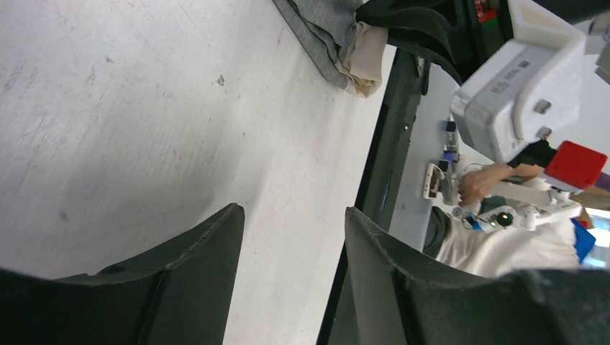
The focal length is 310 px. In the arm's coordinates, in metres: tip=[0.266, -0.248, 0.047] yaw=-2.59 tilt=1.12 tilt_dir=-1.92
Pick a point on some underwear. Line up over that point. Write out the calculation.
Underwear: at (324, 29)
Where the gripper would land: (231, 195)
Gap right in the picture: about 0.088 m
Gap up in the picture: about 0.095 m
Picture right, in the arm's axes = (cos(yaw), sin(yaw)) = (cos(-2.59), sin(-2.59)) = (-0.852, -0.524)
Picture up, in the arm's axes = (-sin(yaw), cos(yaw)) = (0.524, -0.852)
Move = gap right * picture right + gap up * picture up = 0.088 * (-0.852, -0.524) + 0.095 * (0.524, -0.852) = (-0.025, -0.127) m
Goal = tip + move = (0.266, -0.248) + (-0.025, -0.127) = (0.241, -0.375) m
Length of the move = sqrt((-0.025)^2 + (-0.127)^2) = 0.129 m
Lined up to begin with (within 0.02 m)? 0.129 >= 0.02, so no
